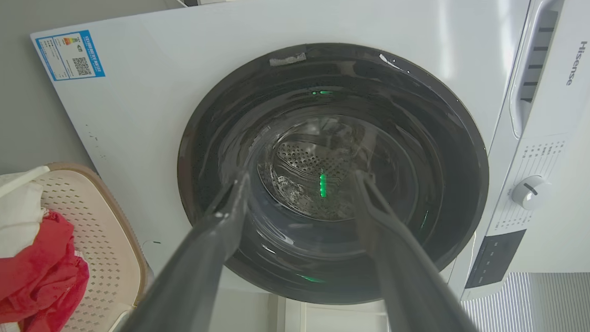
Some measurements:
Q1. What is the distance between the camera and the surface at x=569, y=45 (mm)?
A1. 310 millimeters

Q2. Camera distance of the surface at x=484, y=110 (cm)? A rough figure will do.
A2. 36 centimeters

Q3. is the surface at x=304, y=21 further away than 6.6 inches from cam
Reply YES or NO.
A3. YES

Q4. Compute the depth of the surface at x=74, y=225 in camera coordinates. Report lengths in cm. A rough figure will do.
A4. 44 centimeters

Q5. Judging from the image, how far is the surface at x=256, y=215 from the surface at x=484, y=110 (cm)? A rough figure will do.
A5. 43 centimeters

